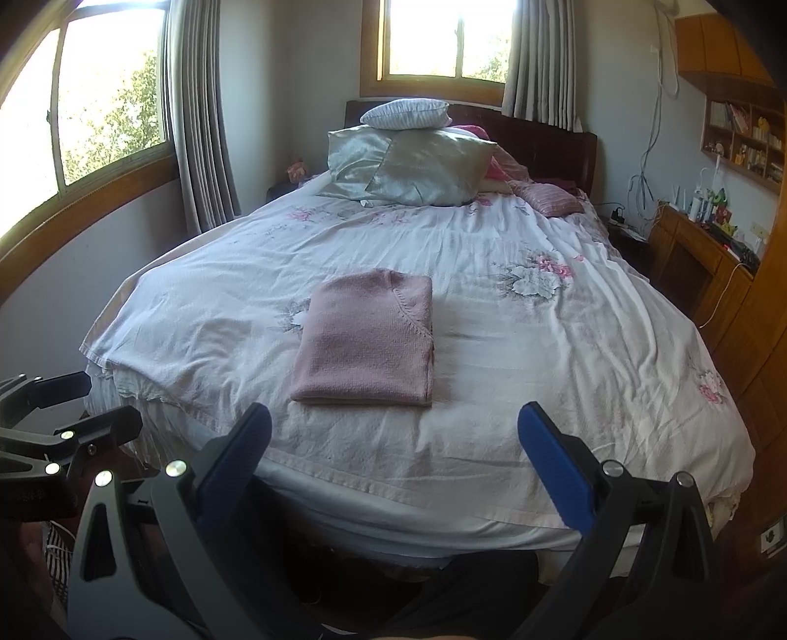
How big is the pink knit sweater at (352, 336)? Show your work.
True size ~ 20.8 cm
Edges: (301, 335), (433, 338)
Apparent size = sqrt((433 - 301)**2 + (338 - 335)**2) = 132 px
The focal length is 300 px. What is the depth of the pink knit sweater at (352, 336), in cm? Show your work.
Depth = focal length * true size / apparent size = 300 * 20.8 / 132 = 47.3 cm
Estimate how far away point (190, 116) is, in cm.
90.6
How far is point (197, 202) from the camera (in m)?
1.169
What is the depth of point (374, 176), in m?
1.114
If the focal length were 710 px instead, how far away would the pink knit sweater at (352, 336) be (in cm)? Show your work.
Depth = focal length * true size / apparent size = 710 * 20.8 / 132 = 111.9 cm
